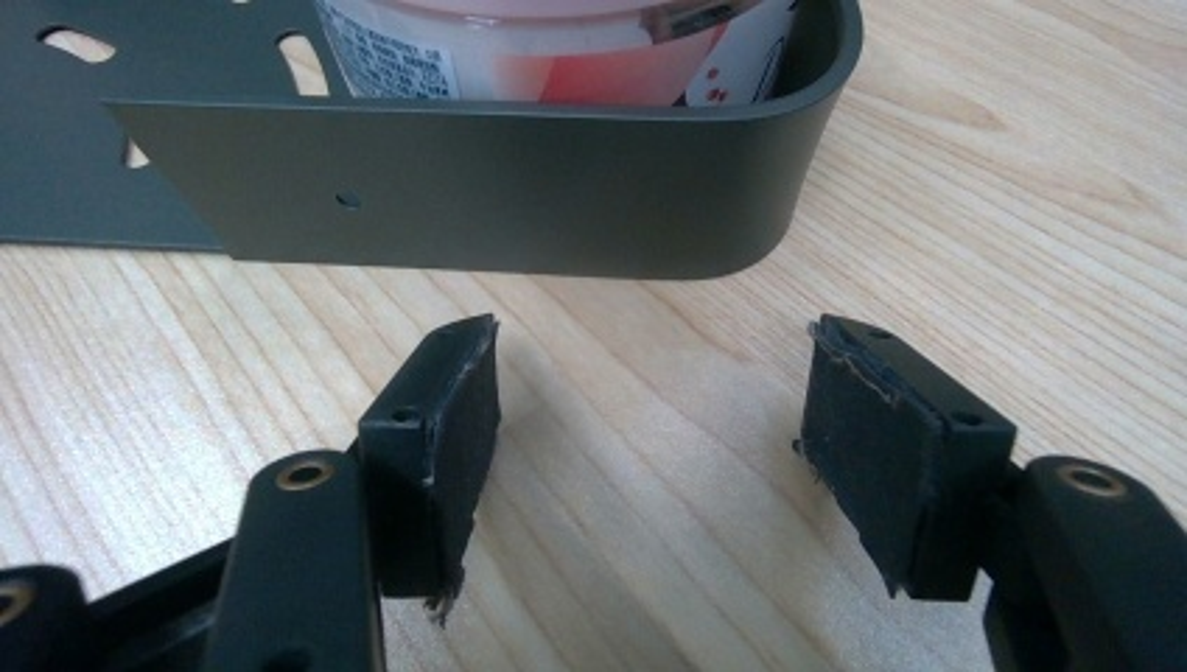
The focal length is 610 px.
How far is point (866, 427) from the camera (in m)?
0.076
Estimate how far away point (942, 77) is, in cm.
15.6
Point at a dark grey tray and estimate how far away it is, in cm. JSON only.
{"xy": [631, 191], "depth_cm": 10.3}
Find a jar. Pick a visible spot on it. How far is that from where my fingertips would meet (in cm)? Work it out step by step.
Where the fingertips would meet: at (640, 371), depth ≈ 11.2 cm
Jar: at (586, 51), depth ≈ 8.7 cm
Ahead = object depth - fingertip depth = 8.7 - 11.2 = -2.5 cm
Right of the fingertips ≈ -1.0 cm
Down from the fingertips ≈ -4.7 cm
Distance = sqrt(ahead^2 + right^2 + down^2) = sqrt((-2.5)^2 + (-1.0)^2 + (-4.7)^2) = 5.4 cm
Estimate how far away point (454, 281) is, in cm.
12.5
